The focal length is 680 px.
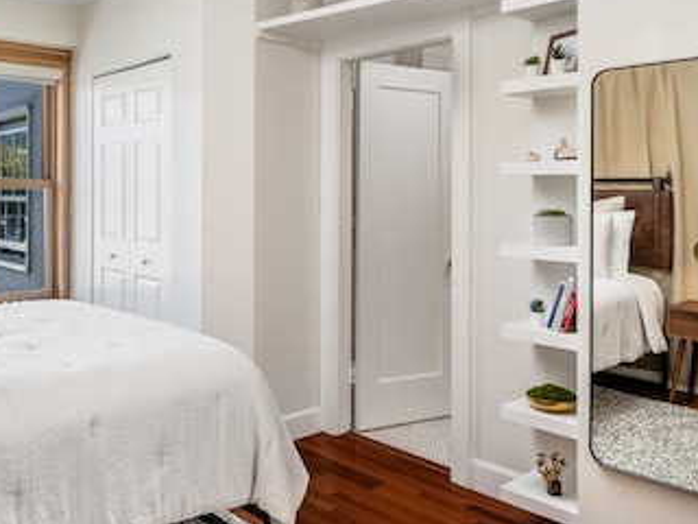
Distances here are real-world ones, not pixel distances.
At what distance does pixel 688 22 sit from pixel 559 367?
4.57ft

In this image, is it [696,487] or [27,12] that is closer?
[696,487]

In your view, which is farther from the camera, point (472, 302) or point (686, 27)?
point (472, 302)

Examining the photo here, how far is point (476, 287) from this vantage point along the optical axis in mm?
3337

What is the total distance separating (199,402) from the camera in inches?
87.7

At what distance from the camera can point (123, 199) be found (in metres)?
4.01

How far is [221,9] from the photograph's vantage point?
11.2 ft

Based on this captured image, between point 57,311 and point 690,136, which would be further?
point 57,311

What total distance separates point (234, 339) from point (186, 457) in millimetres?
1382

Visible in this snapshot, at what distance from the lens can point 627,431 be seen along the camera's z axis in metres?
2.53

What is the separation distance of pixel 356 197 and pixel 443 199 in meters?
0.68

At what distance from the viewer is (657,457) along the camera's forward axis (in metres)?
2.47

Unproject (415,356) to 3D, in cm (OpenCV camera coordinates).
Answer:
(36, 54, 422)

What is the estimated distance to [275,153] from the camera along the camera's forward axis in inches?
141

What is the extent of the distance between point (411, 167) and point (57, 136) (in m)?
2.37

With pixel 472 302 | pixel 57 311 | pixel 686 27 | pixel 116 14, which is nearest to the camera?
pixel 686 27

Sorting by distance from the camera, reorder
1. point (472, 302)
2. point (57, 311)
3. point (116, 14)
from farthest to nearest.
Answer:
1. point (116, 14)
2. point (472, 302)
3. point (57, 311)

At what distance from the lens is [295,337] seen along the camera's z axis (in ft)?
12.4

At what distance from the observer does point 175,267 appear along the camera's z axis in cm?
367

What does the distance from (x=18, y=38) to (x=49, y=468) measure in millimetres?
3248

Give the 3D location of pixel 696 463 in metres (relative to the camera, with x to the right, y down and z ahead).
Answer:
(1.02, 0.59, 2.40)

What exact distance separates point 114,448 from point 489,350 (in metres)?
1.87

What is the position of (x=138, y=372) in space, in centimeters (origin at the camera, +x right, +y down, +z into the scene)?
(-67, 35, 212)
